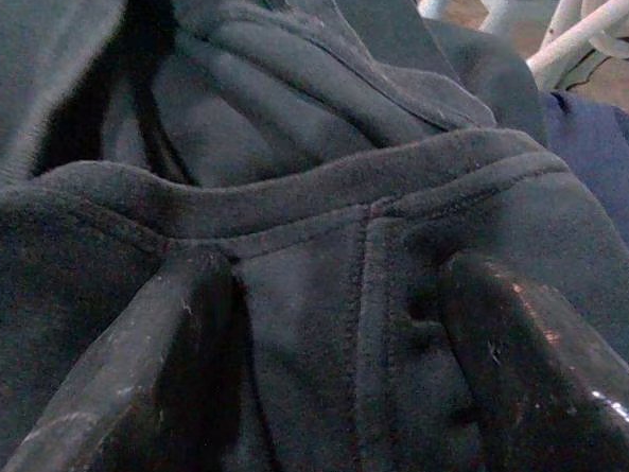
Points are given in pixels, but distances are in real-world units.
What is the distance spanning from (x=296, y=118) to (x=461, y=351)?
0.067m

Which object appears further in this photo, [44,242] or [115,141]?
[115,141]

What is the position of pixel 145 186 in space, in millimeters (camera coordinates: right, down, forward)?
(-36, -11, 92)

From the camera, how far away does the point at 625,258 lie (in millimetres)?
105

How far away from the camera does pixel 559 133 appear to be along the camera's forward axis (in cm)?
17.6

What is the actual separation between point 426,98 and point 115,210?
0.084 metres

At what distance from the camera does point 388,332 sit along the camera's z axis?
0.090 meters

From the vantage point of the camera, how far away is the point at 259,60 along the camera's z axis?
0.113 m

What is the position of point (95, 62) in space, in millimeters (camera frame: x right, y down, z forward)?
(-51, -41, 100)

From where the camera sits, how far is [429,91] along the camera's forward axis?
4.77 inches

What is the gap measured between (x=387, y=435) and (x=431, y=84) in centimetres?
9.3

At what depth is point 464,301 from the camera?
86 mm

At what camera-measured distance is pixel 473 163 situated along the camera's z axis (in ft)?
0.338

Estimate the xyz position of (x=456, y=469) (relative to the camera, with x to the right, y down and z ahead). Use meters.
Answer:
(0.027, 0.044, 0.081)

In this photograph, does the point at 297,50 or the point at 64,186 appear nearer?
the point at 64,186

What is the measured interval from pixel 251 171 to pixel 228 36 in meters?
0.039

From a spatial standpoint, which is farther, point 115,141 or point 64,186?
point 115,141

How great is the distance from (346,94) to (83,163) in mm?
62

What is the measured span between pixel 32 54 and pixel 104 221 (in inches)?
1.67

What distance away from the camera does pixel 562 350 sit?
2.37 inches

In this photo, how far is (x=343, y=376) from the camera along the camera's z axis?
8.6 centimetres
